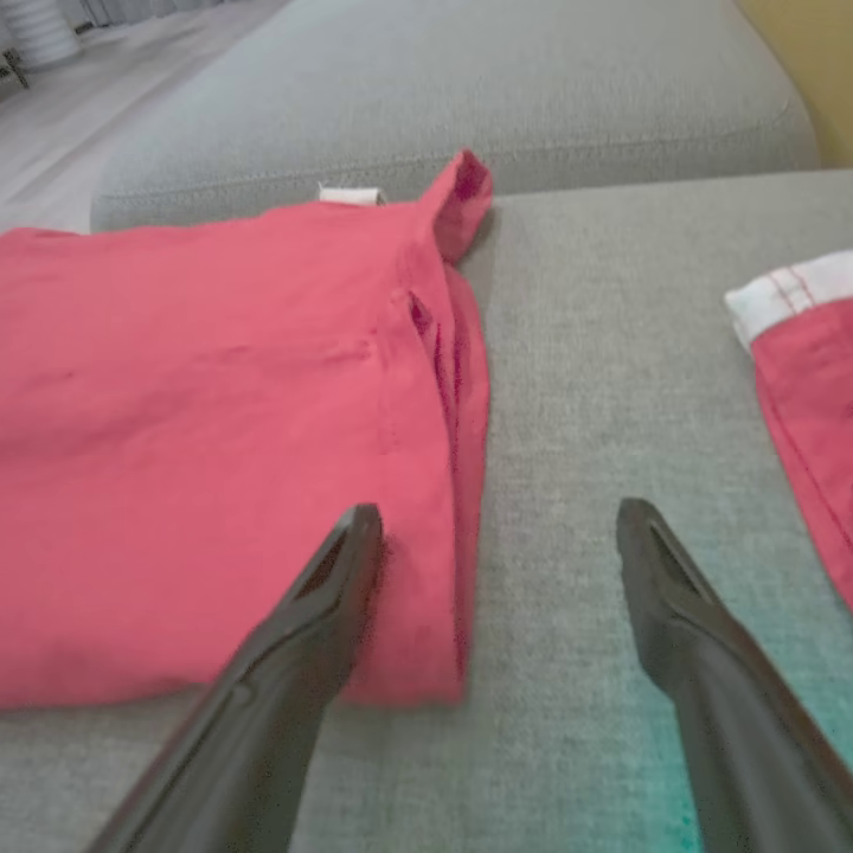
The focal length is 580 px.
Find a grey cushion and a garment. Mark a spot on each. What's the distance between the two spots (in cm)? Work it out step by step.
Grey cushion: at (598, 93), depth ≈ 37.1 cm
Garment: at (77, 424), depth ≈ 14.4 cm
Difference across the image ≈ 29.0 cm
Depth difference = 37.1 - 14.4 = 22.7 cm
Distance = √(difference across the image² + depth difference²) = √(29.0² + 22.7²) = 36.8 cm
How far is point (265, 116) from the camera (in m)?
0.413
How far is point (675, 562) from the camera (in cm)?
8.9
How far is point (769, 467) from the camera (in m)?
0.124
